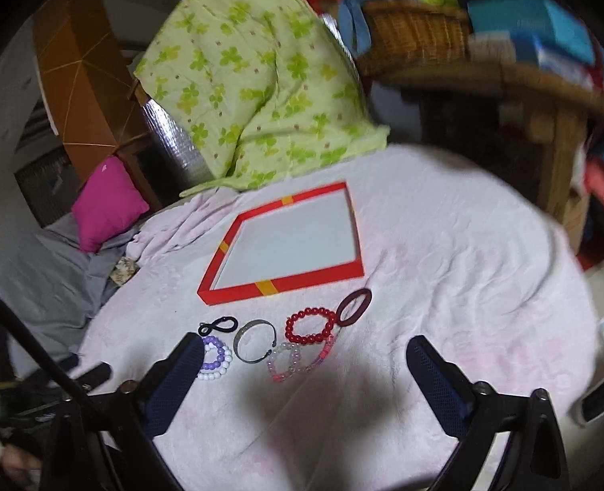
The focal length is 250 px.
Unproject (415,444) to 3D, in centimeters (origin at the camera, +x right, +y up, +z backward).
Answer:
(10.1, -17.4, -14.6)

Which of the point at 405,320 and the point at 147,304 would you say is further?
the point at 147,304

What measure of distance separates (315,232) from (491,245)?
302 mm

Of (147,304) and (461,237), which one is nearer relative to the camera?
(461,237)

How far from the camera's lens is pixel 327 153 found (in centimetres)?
77.0

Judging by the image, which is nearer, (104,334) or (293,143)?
(104,334)

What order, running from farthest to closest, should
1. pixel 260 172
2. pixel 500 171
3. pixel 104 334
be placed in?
pixel 260 172, pixel 500 171, pixel 104 334

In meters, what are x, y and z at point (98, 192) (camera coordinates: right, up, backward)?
(-0.878, 0.251, -0.778)

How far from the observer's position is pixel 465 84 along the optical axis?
12.36 inches

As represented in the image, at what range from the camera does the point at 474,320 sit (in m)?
0.214

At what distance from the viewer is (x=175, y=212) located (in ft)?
2.547

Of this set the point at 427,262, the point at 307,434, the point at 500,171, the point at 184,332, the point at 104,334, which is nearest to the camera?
the point at 307,434

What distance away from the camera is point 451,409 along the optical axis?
0.058m

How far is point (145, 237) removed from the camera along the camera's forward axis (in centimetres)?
76.9

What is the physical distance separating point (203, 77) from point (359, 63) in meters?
0.650

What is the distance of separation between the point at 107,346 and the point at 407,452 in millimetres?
647

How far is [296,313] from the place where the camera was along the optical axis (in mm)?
318

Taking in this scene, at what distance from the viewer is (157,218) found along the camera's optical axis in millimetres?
823

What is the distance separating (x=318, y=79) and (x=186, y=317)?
0.966 meters

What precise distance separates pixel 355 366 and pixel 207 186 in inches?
32.81

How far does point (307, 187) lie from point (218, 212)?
0.972ft

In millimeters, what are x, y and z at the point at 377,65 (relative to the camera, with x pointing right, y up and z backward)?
(226, 554, -574)

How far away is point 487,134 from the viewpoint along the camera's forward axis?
583mm
